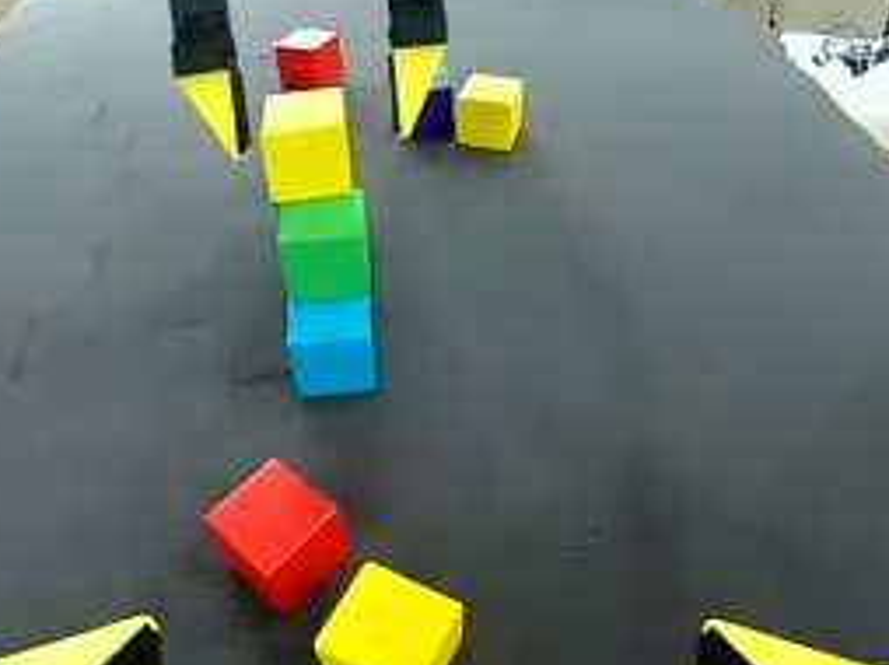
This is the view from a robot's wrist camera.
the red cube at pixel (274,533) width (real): 4 cm.
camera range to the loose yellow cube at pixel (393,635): 19 cm.
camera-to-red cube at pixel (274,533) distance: 21 cm.
